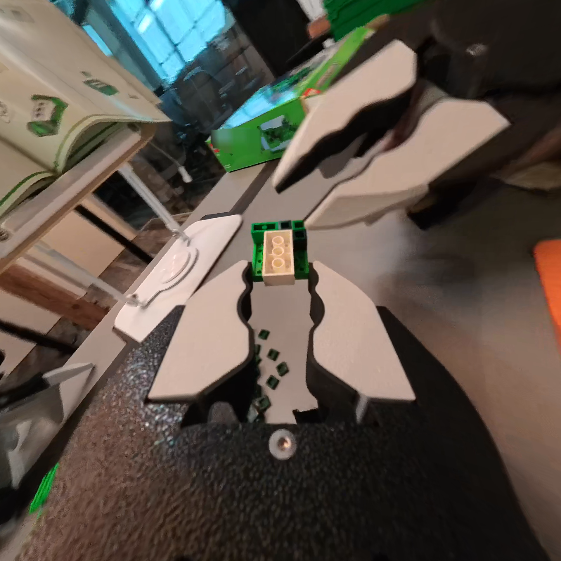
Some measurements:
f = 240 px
Input: Which is the closer of the two, the small lego assembly near 279,258 or the grey table near 379,288?
A: the grey table B: the small lego assembly
Output: B: the small lego assembly
Input: Give me the depth of the spot at pixel 250,378.
A: 11.9 centimeters B: 4.8 centimeters C: 18.9 centimeters D: 7.5 centimeters
Output: D: 7.5 centimeters
Input: How far into the scene is the spot at pixel 484,188, counting from the camera?
A: 30.0 centimeters B: 18.2 centimeters
Output: B: 18.2 centimeters
Input: Would you say the spot at pixel 299,234 or the open instruction booklet near 45,105 is farther from the camera?
A: the spot at pixel 299,234 B: the open instruction booklet near 45,105
Output: B: the open instruction booklet near 45,105
Input: Determine whether the spot at pixel 259,218 is located at a distance greater than 77 centimeters from the camera.
A: No B: Yes
Output: A: No
Input: Between the small lego assembly near 279,258 and the grey table near 379,288, how far is it?
A: 24.9 centimeters B: 9.4 centimeters C: 15.3 centimeters
Output: B: 9.4 centimeters
Input: Tell me the distance between the camera and the spot at pixel 81,141.
A: 24.5 centimeters B: 15.6 centimeters
Output: A: 24.5 centimeters
